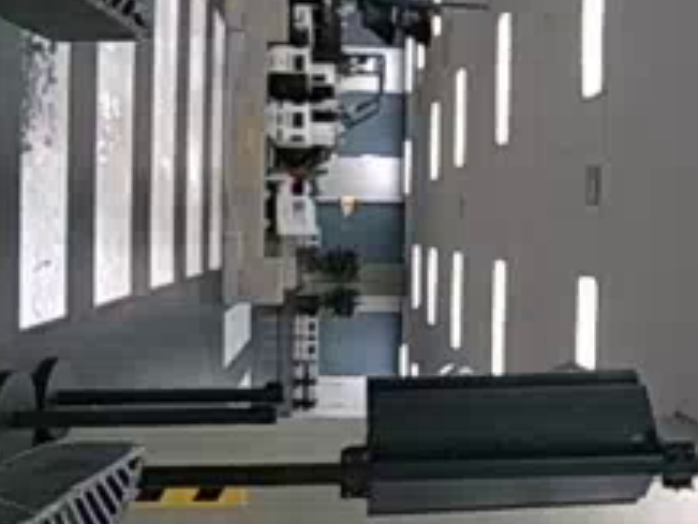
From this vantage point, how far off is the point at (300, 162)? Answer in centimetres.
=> 1004.6 cm, roughly.
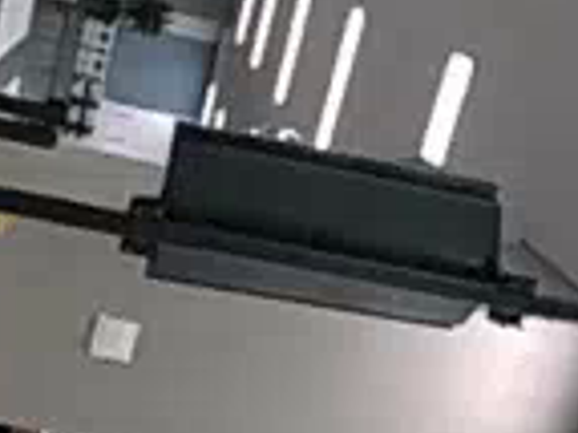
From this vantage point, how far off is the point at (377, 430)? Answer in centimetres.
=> 270.6 cm, roughly.
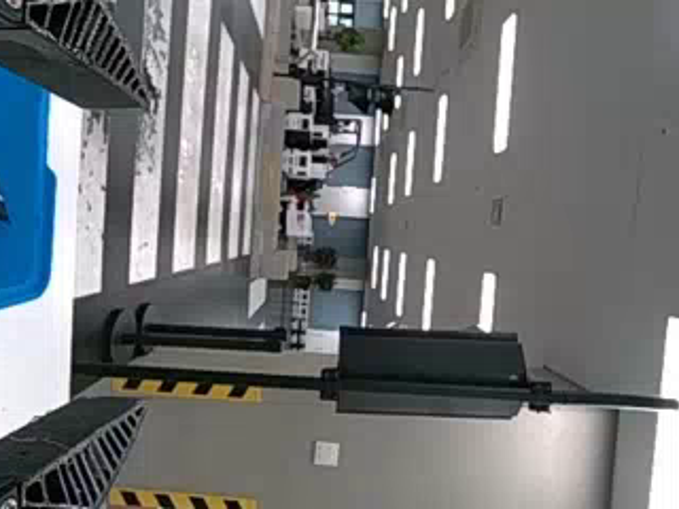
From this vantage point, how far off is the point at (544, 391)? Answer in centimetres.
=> 168.4 cm, roughly.
